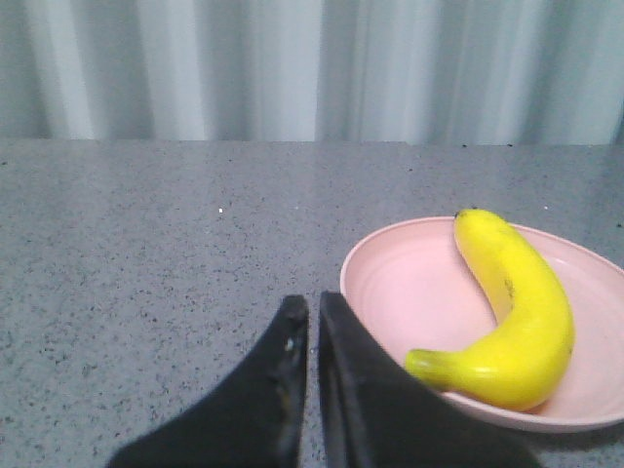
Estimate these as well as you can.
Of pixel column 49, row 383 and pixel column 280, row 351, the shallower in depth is pixel column 280, row 351.
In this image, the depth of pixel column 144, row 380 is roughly 11 inches.
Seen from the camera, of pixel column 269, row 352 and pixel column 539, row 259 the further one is pixel column 539, row 259.
